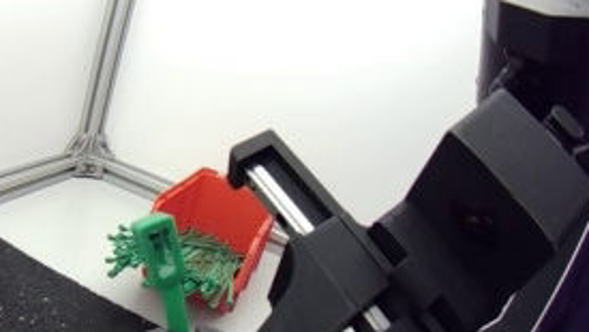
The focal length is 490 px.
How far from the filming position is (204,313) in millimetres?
615

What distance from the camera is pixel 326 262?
14.7cm

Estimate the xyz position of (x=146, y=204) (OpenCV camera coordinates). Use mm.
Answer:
(-276, 72, 879)

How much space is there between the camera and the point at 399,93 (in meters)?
0.827

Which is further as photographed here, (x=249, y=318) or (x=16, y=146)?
(x=16, y=146)

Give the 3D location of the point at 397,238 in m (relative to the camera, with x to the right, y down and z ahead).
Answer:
(0.032, 0.022, 0.147)

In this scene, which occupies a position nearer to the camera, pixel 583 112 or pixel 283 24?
pixel 583 112

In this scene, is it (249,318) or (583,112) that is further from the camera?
(249,318)

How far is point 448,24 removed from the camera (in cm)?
78.9

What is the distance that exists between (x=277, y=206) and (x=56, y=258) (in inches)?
21.36

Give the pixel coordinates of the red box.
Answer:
(213, 243)

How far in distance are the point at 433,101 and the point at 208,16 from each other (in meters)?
0.429

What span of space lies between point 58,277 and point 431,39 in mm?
690

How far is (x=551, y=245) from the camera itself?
0.105 m

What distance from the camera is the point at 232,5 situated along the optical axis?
0.846m

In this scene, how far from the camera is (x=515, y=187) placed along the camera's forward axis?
0.111 m

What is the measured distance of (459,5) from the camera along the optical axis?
0.779 m

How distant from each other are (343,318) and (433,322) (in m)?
0.030
